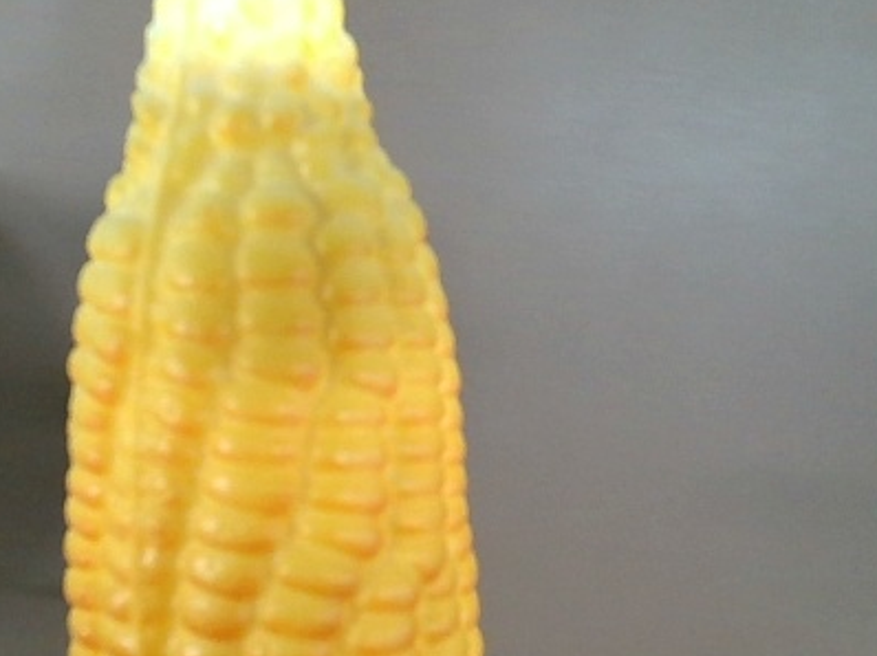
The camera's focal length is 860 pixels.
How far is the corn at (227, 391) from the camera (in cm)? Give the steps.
Real span ~ 4.0 cm
Opposite edges: (71, 394), (459, 389)
Apparent span = sqrt((459 - 71)**2 + (394 - 389)**2) = 388 px
Depth = focal length * real span / apparent span = 860 * 4.0 / 388 = 8.9 cm
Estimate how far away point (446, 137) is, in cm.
41.4
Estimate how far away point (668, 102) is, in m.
0.40
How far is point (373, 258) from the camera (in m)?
0.09
